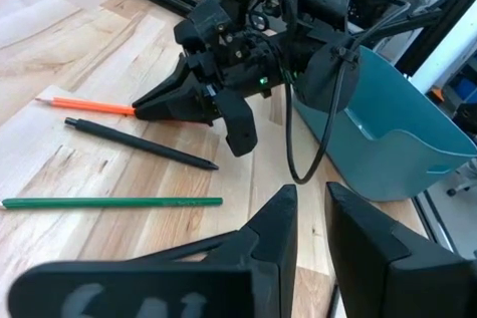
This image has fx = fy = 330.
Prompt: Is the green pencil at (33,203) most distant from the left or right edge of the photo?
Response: Right

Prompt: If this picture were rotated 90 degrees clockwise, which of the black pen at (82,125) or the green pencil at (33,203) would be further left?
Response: The green pencil

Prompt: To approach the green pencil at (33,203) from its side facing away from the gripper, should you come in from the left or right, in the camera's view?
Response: Left

